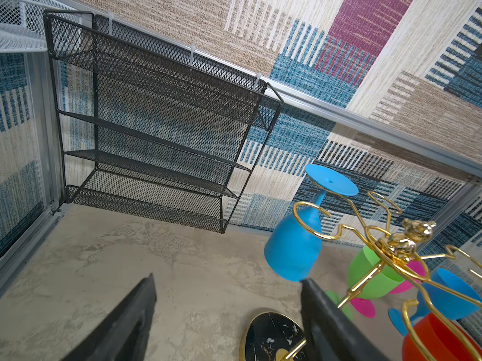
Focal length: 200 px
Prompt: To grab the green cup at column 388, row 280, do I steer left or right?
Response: I'd say right.

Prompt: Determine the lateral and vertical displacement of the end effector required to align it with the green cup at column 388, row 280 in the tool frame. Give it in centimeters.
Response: Go 31.2 centimeters right and 25.5 centimeters down.

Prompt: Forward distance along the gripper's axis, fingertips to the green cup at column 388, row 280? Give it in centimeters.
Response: 19.6 centimeters forward.

